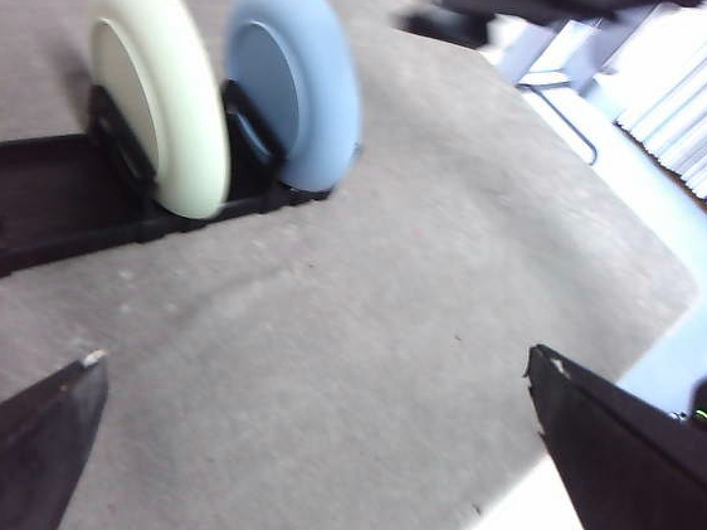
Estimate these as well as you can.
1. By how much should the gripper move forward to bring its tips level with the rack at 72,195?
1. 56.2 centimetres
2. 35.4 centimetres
2. 35.4 centimetres
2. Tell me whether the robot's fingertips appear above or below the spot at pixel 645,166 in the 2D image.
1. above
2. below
2. below
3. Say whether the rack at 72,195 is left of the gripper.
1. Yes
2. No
1. Yes
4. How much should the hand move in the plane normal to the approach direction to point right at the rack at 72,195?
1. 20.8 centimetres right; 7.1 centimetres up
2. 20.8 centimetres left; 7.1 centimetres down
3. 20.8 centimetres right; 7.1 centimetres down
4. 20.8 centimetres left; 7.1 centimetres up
2. 20.8 centimetres left; 7.1 centimetres down
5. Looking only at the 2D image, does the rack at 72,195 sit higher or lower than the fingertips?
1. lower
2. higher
2. higher
